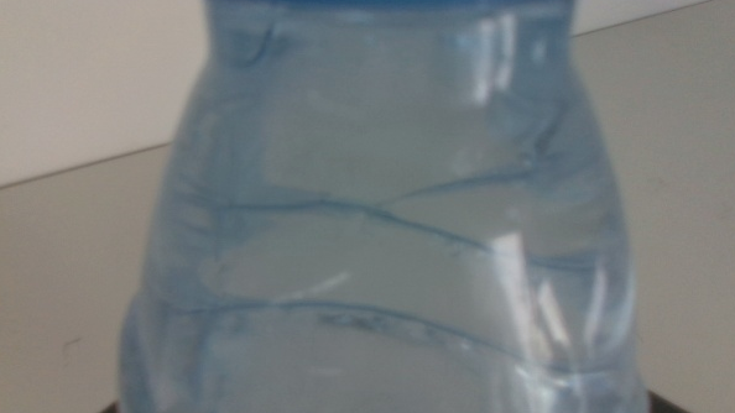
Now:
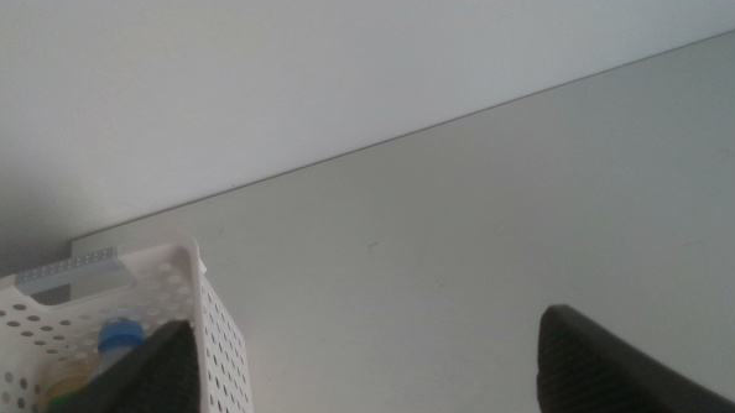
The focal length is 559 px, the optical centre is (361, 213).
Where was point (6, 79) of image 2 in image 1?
out of view
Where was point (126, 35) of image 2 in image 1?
out of view
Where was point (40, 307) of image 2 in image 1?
out of view
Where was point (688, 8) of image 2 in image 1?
out of view
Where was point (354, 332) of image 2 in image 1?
out of view
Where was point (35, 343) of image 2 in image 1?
out of view
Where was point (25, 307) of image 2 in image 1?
out of view
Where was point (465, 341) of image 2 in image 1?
out of view
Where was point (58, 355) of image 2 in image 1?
out of view
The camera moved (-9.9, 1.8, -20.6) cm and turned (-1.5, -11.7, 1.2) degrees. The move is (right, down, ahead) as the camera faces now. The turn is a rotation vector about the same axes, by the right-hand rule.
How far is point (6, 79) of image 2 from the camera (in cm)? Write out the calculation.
Match in image 1: out of view, so can't triangulate
Estimated depth ~ 42.0 cm
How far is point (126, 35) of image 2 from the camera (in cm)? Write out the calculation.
Match in image 1: out of view, so can't triangulate
Estimated depth ~ 41.7 cm
